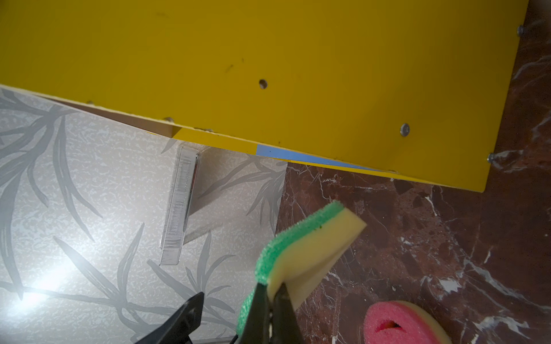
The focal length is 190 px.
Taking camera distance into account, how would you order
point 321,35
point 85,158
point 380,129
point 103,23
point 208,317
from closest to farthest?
1. point 103,23
2. point 321,35
3. point 380,129
4. point 85,158
5. point 208,317

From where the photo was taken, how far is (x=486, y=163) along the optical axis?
214 mm

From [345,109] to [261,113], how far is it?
6.9 centimetres

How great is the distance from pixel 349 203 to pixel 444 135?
0.791 feet

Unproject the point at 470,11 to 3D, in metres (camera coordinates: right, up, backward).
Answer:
(0.188, 0.141, -0.181)

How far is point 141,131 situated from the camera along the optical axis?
64.4cm

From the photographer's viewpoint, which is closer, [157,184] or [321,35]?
[321,35]

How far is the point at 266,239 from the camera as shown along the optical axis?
828 millimetres

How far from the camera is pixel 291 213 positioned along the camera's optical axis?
25.62 inches

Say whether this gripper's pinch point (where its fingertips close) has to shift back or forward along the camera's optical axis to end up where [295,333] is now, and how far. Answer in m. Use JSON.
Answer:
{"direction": "back", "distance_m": 0.033}

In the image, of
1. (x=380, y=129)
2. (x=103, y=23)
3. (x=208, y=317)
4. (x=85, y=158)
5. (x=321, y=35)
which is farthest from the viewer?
(x=208, y=317)

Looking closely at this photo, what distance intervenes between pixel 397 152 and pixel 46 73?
23.6 centimetres

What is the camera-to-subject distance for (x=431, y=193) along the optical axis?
26.7 centimetres

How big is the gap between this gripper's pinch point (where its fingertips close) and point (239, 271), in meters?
0.798

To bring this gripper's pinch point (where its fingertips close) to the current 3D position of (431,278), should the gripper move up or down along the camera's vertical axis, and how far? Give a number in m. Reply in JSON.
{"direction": "down", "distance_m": 0.078}

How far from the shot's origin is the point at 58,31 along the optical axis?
0.095 meters

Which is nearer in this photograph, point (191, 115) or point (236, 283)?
point (191, 115)

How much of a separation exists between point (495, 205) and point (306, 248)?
0.833 ft

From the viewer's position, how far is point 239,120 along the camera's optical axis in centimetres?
12.6

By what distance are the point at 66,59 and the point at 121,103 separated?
2.9 cm

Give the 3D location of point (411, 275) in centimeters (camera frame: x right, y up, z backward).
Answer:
(20.4, -13.7, -27.5)

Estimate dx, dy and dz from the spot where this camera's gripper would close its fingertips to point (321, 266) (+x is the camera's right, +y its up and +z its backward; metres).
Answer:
(0.028, 0.007, -0.003)

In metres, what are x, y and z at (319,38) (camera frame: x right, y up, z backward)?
(0.036, 0.089, -0.137)

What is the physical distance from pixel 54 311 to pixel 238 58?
978mm

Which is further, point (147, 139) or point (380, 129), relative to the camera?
point (147, 139)

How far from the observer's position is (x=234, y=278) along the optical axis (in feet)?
2.646

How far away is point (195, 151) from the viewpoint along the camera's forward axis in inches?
25.30
